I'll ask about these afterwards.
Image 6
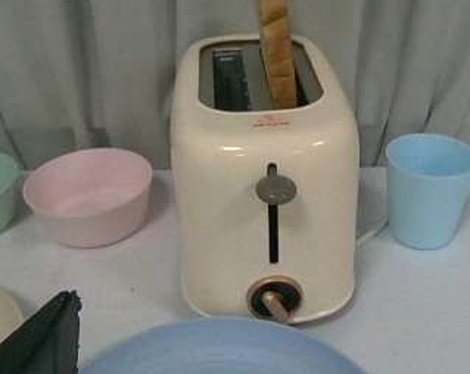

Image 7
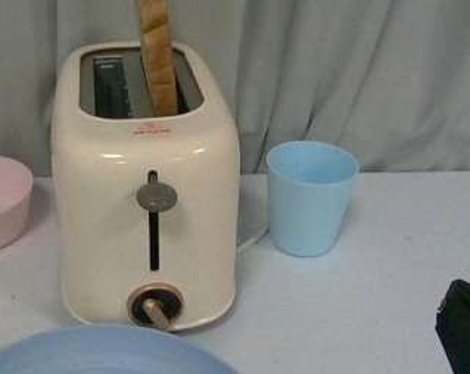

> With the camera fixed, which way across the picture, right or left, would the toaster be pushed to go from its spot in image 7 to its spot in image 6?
right
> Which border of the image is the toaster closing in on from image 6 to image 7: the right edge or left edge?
left edge
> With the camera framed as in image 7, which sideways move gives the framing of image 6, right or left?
left
